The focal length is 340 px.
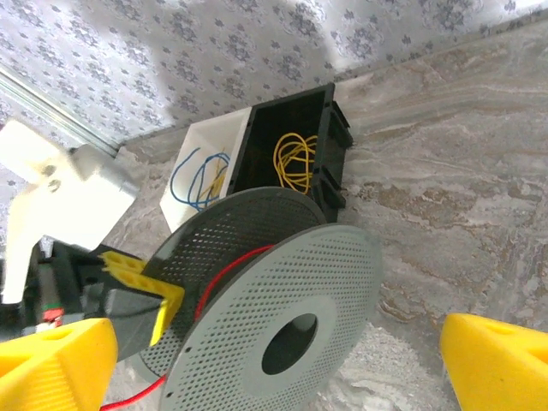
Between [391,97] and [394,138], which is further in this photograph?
[391,97]

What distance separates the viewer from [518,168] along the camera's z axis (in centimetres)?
31.6

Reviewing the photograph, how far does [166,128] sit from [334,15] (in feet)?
1.473

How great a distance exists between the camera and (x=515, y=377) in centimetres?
6.7

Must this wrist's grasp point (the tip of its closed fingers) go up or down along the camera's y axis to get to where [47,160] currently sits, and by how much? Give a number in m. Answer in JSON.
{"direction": "up", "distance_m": 0.058}

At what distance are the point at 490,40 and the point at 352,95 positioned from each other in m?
0.173

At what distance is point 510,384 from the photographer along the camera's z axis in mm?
68

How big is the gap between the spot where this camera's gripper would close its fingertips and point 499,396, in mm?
53

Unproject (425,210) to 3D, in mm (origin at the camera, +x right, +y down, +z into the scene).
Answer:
(156, 4, 344)

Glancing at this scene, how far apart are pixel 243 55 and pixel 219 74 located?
0.065 m

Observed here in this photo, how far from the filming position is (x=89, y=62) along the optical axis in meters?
0.609

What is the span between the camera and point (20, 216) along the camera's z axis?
156mm

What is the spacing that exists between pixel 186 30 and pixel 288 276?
46.0cm

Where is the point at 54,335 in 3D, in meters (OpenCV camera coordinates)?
(-0.054, 0.032, 0.081)

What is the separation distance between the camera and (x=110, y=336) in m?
0.092

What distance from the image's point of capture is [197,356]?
0.180m

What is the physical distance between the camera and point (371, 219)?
37.3 cm

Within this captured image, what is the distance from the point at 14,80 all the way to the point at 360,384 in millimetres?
831

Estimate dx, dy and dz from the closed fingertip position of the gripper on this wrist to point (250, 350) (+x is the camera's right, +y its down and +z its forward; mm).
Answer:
(-16, 54, 112)

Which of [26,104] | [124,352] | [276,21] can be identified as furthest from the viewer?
[26,104]

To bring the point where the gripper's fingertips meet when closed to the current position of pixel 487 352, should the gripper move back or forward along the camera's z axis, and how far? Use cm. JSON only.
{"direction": "back", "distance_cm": 1.8}

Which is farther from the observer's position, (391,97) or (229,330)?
(391,97)

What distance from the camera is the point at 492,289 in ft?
0.923

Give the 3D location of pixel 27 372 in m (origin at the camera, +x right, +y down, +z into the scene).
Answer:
(-0.048, 0.032, 0.064)

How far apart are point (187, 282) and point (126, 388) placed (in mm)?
311

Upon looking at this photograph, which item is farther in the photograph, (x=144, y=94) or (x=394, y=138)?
(x=144, y=94)

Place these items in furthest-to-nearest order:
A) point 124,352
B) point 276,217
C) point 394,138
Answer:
point 394,138
point 276,217
point 124,352
